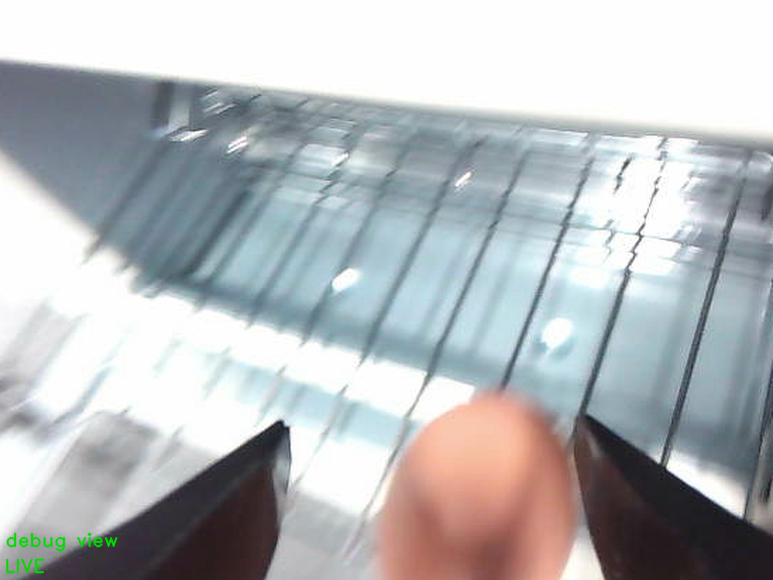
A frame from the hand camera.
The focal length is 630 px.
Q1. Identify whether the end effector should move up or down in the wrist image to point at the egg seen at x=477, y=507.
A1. Looks like down.

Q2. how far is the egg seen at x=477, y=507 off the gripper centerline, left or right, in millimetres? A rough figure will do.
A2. Roughly 8 mm right.

